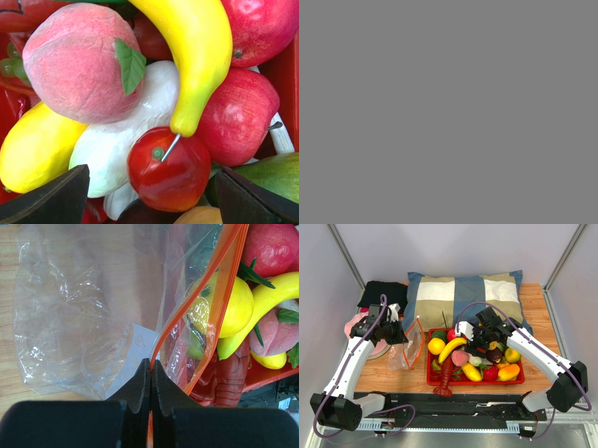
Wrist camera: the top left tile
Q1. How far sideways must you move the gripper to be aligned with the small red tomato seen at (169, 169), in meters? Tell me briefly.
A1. It's 0.011 m right.

